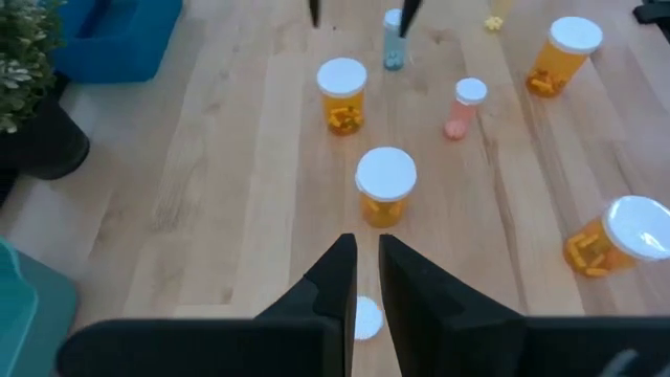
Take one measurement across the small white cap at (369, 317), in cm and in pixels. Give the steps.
Physical size ≈ 2.4 cm
Opposite edges: (368, 338), (370, 298)
Size in the image = √((370 − 368)² + (338 − 298)²) = 40 px
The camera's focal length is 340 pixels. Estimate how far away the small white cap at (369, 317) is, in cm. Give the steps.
Depth = focal length × physical size ÷ size in the image = 340 × 2.4 ÷ 40 = 20.4 cm
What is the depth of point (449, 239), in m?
0.295
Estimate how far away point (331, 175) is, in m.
0.333
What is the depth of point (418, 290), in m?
0.069
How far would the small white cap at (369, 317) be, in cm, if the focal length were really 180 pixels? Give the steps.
Depth = focal length × physical size ÷ size in the image = 180 × 2.4 ÷ 40 = 10.8 cm
